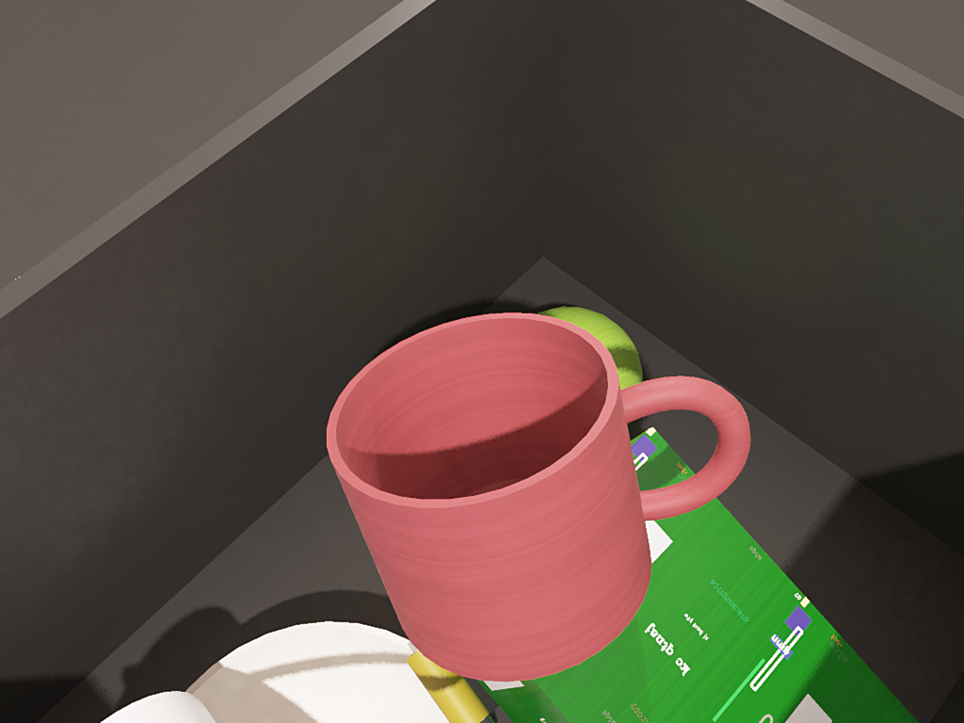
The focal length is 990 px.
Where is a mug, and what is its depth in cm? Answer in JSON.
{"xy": [534, 537], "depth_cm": 27.0}
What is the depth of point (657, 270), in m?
0.483
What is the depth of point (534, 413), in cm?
34.8
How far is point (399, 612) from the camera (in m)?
0.314
